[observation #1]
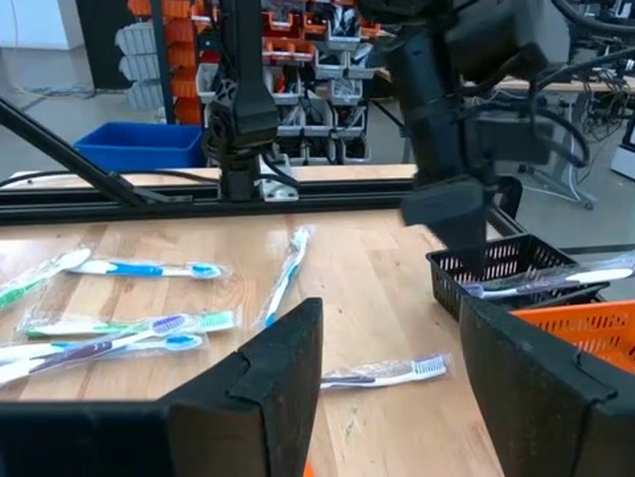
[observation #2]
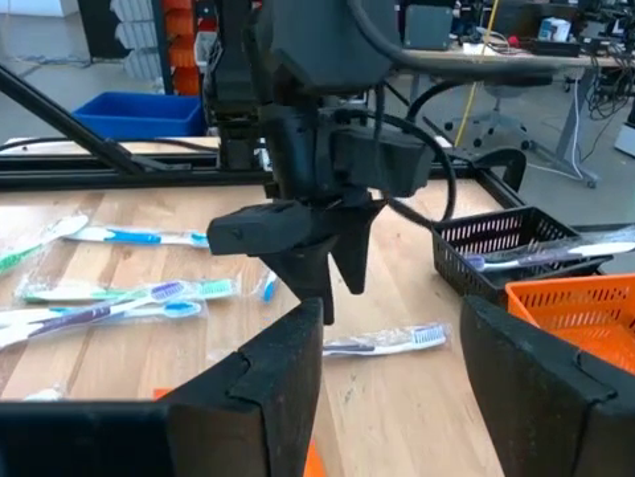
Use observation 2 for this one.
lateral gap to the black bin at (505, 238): 171 mm right
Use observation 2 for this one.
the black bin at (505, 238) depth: 499 mm
